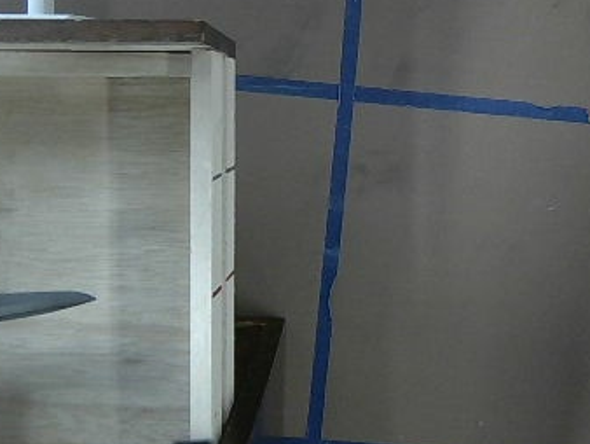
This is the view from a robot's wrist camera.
Is the surface at (x=142, y=408) nearer the camera than the surface at (x=538, y=441), or is it the reverse?
(a) the surface at (x=142, y=408) (b) the surface at (x=538, y=441)
-> a
Does the gap between the lens and the surface at (x=582, y=91) exceed 40 inches?
(a) No (b) Yes
-> a
nearer the camera? the surface at (x=538, y=142) or the surface at (x=137, y=353)
(a) the surface at (x=538, y=142) (b) the surface at (x=137, y=353)
-> b
Work out how far the surface at (x=529, y=30) is from the camera's viewpoint.
(a) 31.5 inches (b) 19.0 inches
-> b
Distance of the surface at (x=6, y=149) from the lens?
(a) 16.5 inches (b) 8.9 inches
-> a
The surface at (x=582, y=91) and the surface at (x=6, y=149): distance?
(a) 13.1 inches (b) 7.5 inches
-> a
